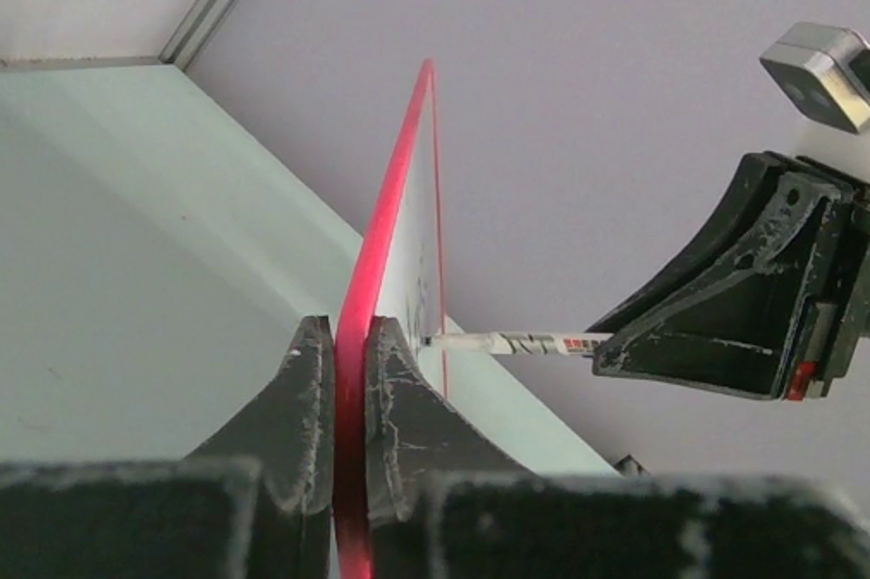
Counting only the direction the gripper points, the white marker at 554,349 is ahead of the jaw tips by 10.0 centimeters.
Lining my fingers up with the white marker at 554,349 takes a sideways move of 9.0 centimeters right.
